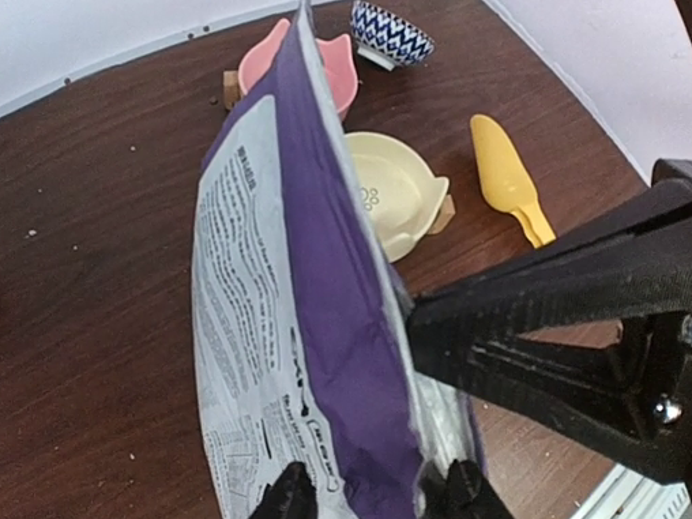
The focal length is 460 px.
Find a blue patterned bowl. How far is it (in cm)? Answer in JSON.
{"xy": [388, 40], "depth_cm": 48.8}
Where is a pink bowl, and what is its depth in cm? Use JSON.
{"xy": [334, 51], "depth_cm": 47.5}
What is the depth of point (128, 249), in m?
0.39
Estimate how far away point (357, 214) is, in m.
0.11
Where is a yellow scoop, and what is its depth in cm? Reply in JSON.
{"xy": [507, 184], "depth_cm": 46.8}
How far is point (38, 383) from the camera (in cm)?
31.5
